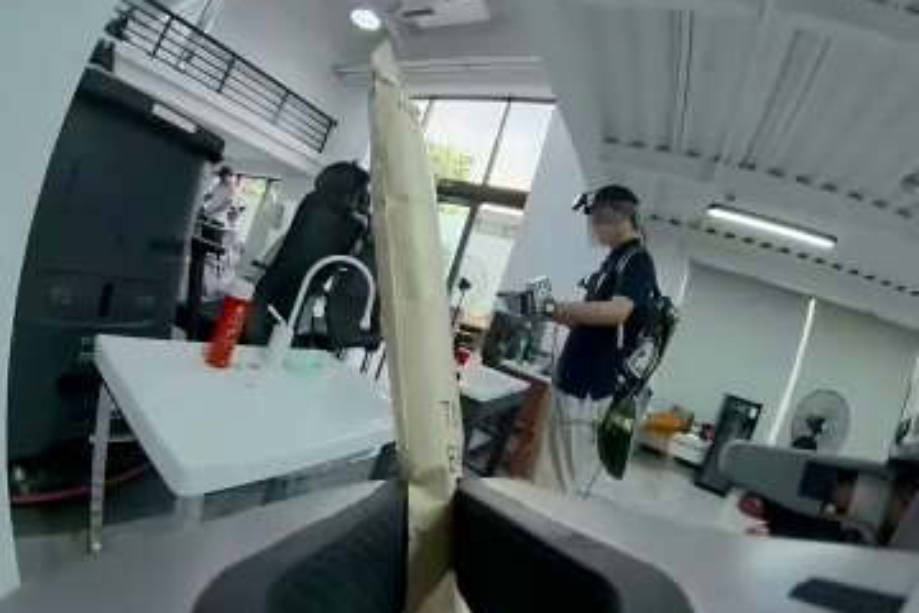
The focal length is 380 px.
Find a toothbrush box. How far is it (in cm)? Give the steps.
Position in the image: (412, 333)
Edges: (387, 354), (453, 349)
Span in pixels = sqrt((453 - 387)**2 + (354 - 349)**2) = 66 px
Real span ~ 1.8 cm
Depth = focal length * real span / span in pixels = 380 * 1.8 / 66 = 10.4 cm
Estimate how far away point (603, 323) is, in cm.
141.9
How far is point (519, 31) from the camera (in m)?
4.80
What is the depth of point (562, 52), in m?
1.95
